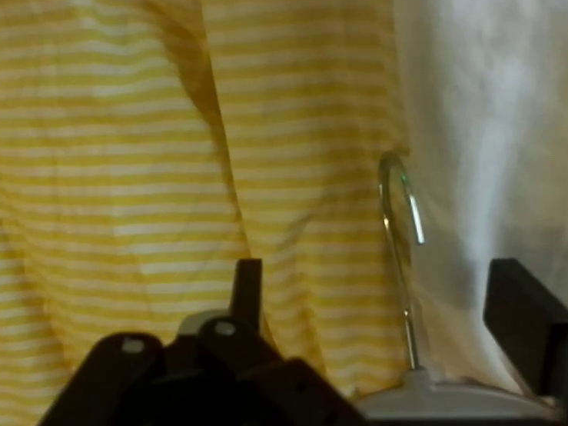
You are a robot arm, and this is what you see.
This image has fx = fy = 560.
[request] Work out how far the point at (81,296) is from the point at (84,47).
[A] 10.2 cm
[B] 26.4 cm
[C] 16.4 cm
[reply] [A] 10.2 cm
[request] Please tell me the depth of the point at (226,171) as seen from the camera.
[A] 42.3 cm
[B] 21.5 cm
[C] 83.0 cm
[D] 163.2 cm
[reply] [B] 21.5 cm
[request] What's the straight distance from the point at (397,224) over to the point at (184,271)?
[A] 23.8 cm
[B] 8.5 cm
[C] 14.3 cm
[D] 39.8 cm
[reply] [B] 8.5 cm
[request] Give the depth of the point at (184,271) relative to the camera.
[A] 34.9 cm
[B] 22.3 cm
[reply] [B] 22.3 cm
